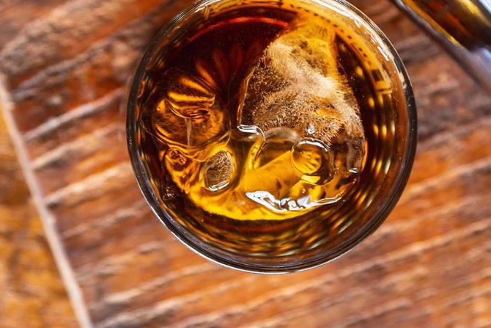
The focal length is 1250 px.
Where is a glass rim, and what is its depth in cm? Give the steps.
Pixel: (345, 11)
Edge pixels: (134, 74), (410, 173)
Span in pixels = √((410 - 134)² + (173 - 74)²) = 293 px
Actual span ≈ 8.0 cm
Depth = focal length · actual span / span in pixels = 1250 · 8.0 / 293 = 34.1 cm
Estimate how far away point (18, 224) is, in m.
0.431
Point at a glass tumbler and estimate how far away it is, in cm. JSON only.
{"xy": [272, 125], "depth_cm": 35.9}
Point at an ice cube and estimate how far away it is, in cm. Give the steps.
Pixel: (302, 89)
Edge pixels: (265, 50), (350, 139)
Span in pixels = √((350 - 265)² + (139 - 50)²) = 123 px
Actual span ≈ 3.5 cm
Depth = focal length · actual span / span in pixels = 1250 · 3.5 / 123 = 35.6 cm
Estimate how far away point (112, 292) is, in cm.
37.6
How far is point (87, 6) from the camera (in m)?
0.372
